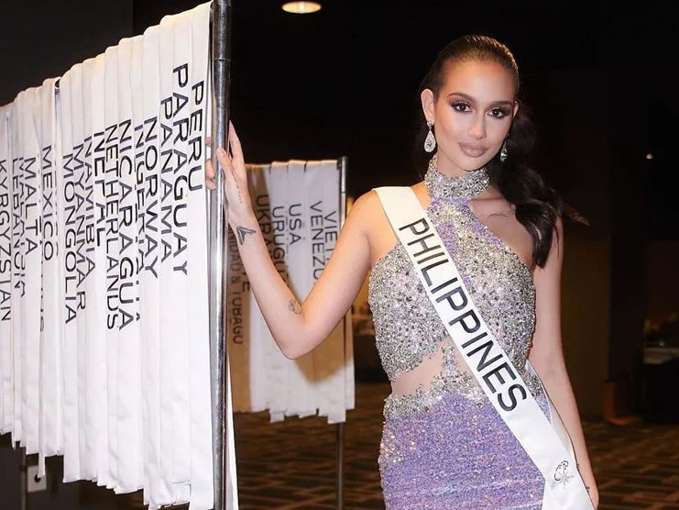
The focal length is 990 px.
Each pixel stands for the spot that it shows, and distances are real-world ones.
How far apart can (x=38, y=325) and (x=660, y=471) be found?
5.39 metres

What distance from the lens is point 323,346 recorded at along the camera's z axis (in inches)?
158

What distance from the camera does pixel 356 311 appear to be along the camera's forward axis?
46.4 ft

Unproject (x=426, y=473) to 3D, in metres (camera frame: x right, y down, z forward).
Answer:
(0.16, 0.41, 1.87)

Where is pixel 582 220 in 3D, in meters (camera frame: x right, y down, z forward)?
(0.49, -0.07, 2.00)

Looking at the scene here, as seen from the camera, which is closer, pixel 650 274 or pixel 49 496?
pixel 49 496

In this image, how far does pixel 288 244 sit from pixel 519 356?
2187mm

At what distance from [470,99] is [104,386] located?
1.07 meters

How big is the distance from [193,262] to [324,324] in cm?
27

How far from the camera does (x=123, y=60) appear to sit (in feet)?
7.16

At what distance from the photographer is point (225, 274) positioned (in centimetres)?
180

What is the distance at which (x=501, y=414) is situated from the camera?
1.87m

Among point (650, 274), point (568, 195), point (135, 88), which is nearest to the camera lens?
point (135, 88)

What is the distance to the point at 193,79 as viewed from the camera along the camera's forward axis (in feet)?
6.16

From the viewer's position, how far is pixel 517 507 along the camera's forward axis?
185cm

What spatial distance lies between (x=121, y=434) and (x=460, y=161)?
3.06 ft

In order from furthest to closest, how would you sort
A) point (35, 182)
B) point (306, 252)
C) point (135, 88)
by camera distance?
point (306, 252)
point (35, 182)
point (135, 88)

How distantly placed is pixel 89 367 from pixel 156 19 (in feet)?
16.4

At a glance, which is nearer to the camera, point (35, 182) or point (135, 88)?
point (135, 88)

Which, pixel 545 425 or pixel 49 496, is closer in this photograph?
pixel 545 425

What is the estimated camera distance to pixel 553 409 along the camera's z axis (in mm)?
1963

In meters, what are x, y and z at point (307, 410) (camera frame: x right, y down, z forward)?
(-0.13, 0.63, 4.03)

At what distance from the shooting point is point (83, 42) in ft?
14.5
